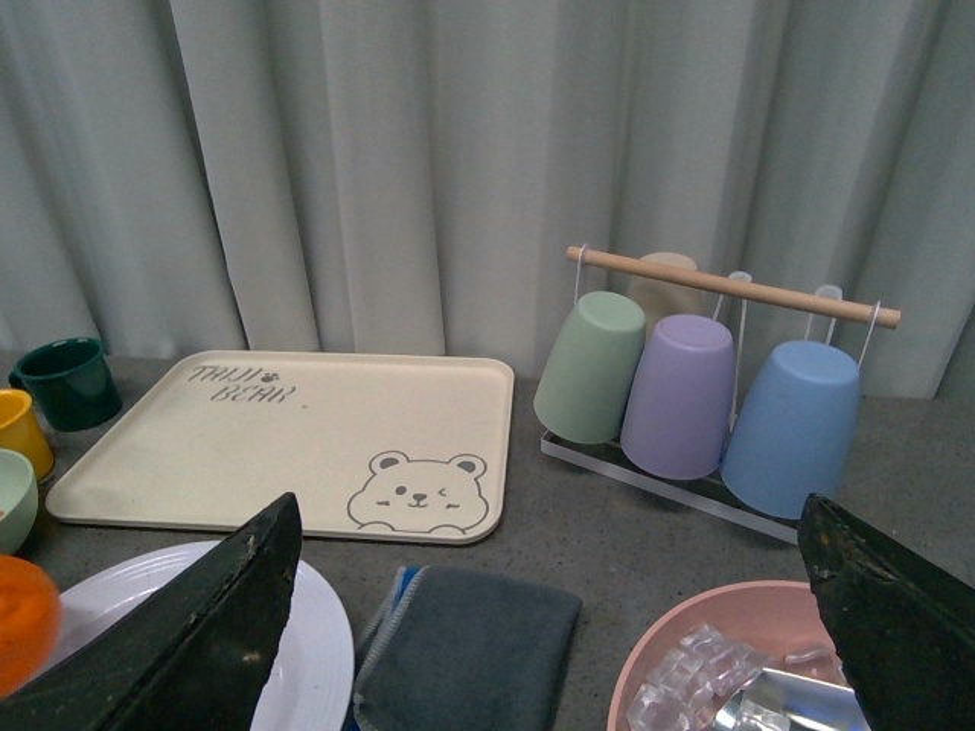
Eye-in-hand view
Going by the hand-eye camera, the hand must shift toward the grey-blue cloth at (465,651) down.
Depth-wise, along the approach, the grey-blue cloth lies in front of the fingers by 159 mm.
Measured sideways from the fingers, the position of the grey-blue cloth is 23 mm to the left.
